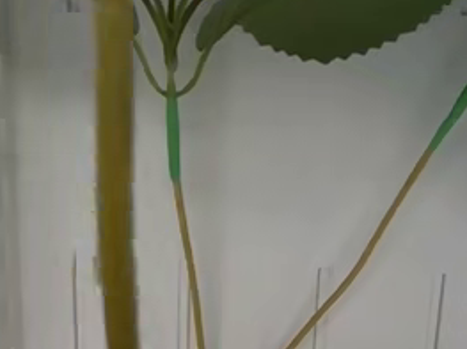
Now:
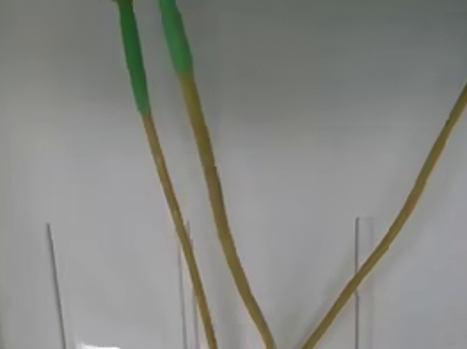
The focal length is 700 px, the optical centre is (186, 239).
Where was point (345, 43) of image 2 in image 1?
[321, 137]
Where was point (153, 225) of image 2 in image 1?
[160, 262]
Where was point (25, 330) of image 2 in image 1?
[44, 340]
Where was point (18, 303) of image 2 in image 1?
[40, 318]
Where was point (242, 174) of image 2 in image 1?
[235, 228]
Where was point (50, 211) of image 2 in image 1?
[77, 245]
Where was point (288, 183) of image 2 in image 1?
[270, 237]
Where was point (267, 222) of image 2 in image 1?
[251, 266]
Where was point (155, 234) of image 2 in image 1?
[161, 270]
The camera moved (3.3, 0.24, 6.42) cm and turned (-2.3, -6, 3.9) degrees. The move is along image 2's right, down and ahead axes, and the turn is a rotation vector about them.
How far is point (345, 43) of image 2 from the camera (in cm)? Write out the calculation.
In image 1: (321, 137)
Lens distortion: small
Corrected for the turn = (321, 137) rotated by (2.3, 6, -3.9) degrees = (392, 93)
Disparity in y = 93 - 43 = 50 px
Pixels from centre = 93 - 239 = -146 px
Depth = (focal length * move down - pixels from centre * move ahead) / disparity = (700 * 0.24 - (-146) * 6.42) / 50 = (168 - (-937.32)) / 50 = 1105.32 / 50 = 22.1 cm
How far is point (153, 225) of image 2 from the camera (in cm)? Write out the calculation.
In image 1: (160, 262)
Lens distortion: small
Corrected for the turn = (160, 262) rotated by (2.3, 6, -3.9) degrees = (234, 233)
Disparity in x = 234 - 153 = 81 px
Pixels from centre = 234 - 186 = 48 px
Depth = (focal length * move right - pixels from centre * move ahead) / disparity = (700 * 3.3 - 48 * 6.42) / 81 = (2310 - 308.16) / 81 = 2001.84 / 81 = 24.7 cm
